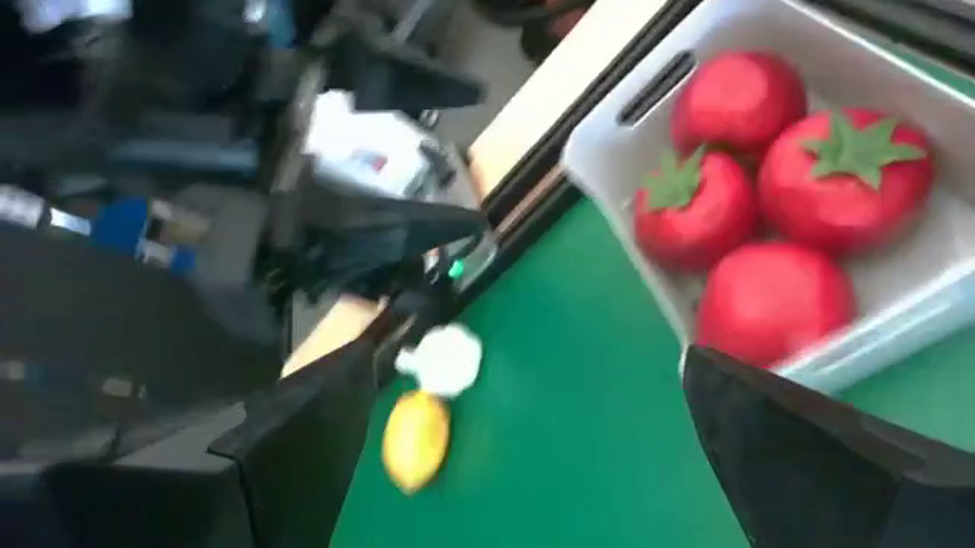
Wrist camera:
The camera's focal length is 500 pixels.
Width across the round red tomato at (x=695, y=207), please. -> 6.1 cm
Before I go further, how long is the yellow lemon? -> 8.1 cm
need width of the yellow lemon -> 5.2 cm
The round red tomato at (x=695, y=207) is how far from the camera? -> 25.4 cm
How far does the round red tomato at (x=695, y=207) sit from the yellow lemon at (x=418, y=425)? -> 26.8 cm
